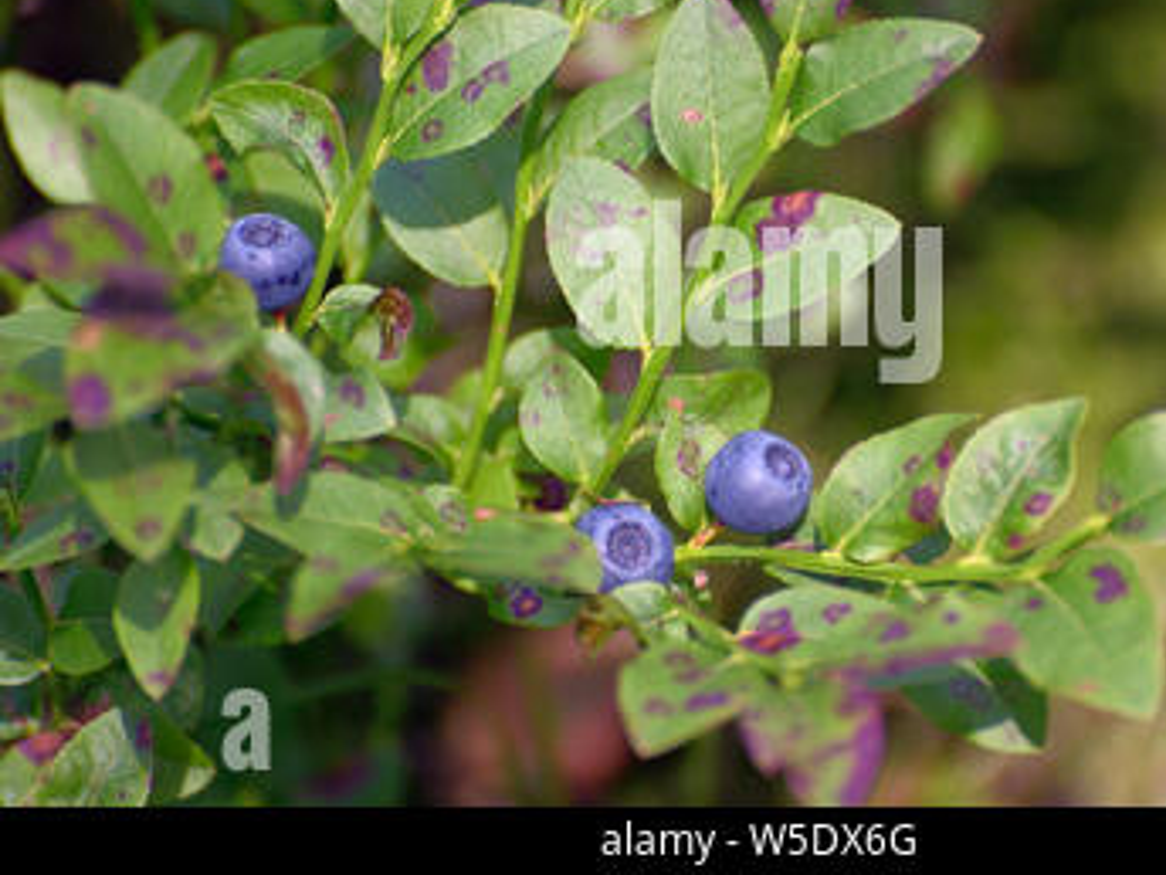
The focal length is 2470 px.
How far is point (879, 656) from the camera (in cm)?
16.9
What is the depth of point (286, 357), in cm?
17.1
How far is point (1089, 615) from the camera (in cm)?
17.7
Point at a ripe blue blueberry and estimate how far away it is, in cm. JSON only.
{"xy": [760, 483], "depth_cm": 19.0}
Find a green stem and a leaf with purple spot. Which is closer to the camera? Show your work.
Green stem: pixel (523, 222), depth ~ 20.3 cm
Leaf with purple spot: pixel (872, 632), depth ~ 17.4 cm
Depths: 17.4 < 20.3
Answer: leaf with purple spot
